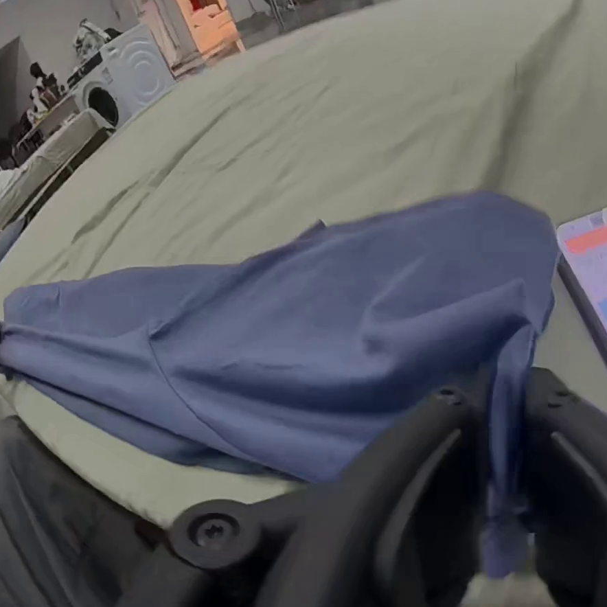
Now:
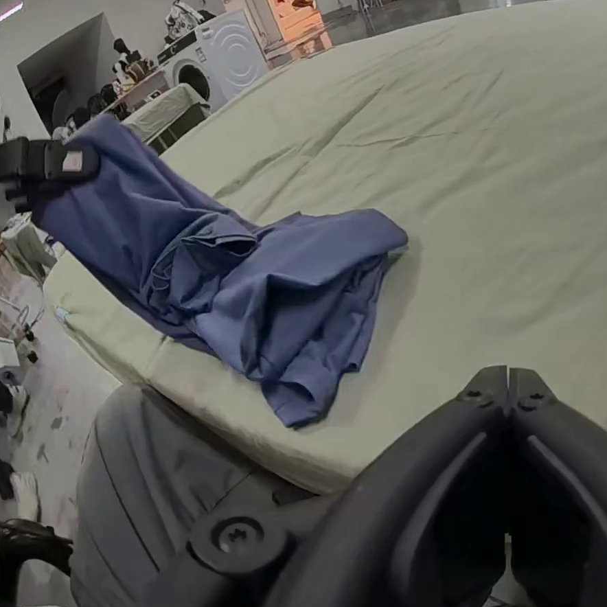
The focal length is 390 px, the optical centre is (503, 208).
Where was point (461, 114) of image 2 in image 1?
[282, 128]
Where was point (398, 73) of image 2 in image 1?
[254, 86]
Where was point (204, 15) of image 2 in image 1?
[110, 33]
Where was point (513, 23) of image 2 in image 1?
[376, 21]
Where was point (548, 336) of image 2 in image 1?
hidden
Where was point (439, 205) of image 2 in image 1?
[225, 235]
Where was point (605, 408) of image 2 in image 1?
hidden
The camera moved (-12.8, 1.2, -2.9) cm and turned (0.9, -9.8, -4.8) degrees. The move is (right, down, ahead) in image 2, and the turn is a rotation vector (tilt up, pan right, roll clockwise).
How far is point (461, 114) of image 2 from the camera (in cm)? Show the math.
Same point in image 1: (282, 128)
Lens distortion: too large to triangulate
Estimated depth ≈ 48.1 cm
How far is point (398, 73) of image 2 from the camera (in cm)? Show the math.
Same point in image 1: (254, 86)
Lens distortion: too large to triangulate
Estimated depth ≈ 70.3 cm
